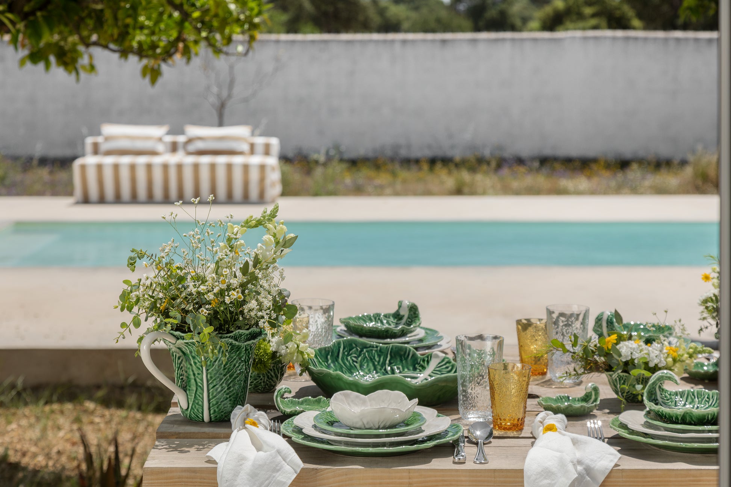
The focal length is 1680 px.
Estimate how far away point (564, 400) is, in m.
2.978
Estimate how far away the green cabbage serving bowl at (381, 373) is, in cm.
320.6
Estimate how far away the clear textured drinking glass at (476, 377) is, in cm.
294.7
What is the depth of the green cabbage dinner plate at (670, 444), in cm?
276.4
